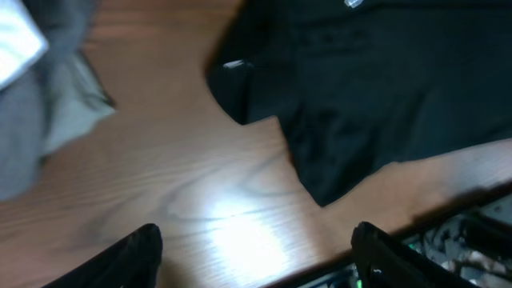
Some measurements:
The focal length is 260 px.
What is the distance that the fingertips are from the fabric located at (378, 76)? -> 36.0 centimeters.
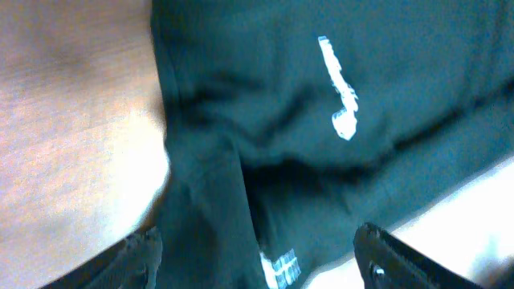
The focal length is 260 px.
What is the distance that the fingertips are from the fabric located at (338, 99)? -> 17.7 centimeters.
